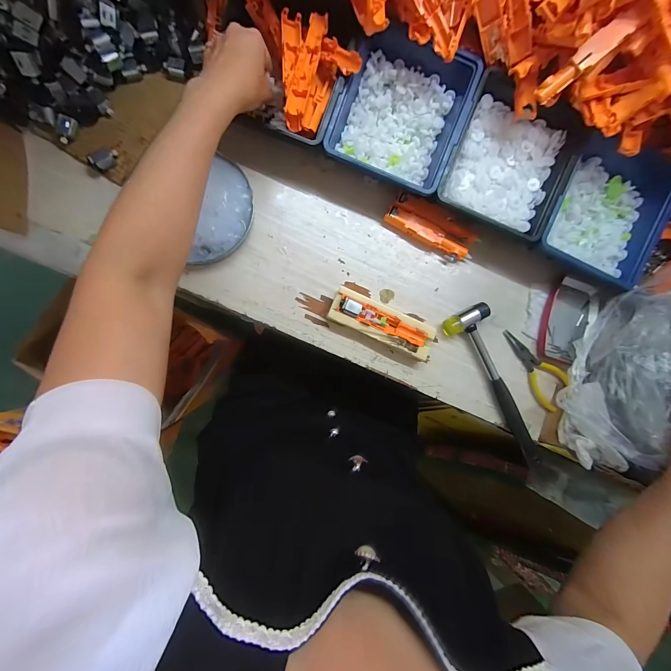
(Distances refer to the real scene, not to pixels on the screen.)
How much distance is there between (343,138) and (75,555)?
0.439 meters

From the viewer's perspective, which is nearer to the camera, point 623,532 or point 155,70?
point 623,532

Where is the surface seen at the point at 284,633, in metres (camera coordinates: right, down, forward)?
(-0.027, 0.155, 0.160)

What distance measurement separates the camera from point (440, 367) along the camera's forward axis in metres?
0.418

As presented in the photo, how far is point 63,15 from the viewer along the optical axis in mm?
328

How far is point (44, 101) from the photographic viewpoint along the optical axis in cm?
34.3

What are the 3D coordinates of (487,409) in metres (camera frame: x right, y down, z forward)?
(0.211, 0.102, 0.427)

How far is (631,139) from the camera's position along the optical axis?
1.231ft

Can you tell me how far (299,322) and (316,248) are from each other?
0.332 feet

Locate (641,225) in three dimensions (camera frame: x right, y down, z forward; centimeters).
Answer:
(40.7, -14.6, 40.9)

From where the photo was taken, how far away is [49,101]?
1.139 feet

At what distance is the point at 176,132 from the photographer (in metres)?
0.255

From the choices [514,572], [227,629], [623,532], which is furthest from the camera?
[514,572]

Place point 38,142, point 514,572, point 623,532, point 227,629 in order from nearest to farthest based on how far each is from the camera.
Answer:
point 227,629 < point 623,532 < point 38,142 < point 514,572

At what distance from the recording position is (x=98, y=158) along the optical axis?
1.190 feet

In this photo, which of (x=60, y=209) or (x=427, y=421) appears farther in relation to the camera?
(x=427, y=421)

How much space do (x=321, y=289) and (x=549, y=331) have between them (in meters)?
0.335

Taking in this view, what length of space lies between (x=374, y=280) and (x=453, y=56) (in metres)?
0.262

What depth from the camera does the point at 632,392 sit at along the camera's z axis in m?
0.369

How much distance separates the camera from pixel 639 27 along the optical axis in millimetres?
311

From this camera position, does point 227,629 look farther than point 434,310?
No

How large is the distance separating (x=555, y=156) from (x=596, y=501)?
0.483 meters

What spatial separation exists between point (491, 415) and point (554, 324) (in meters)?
0.168
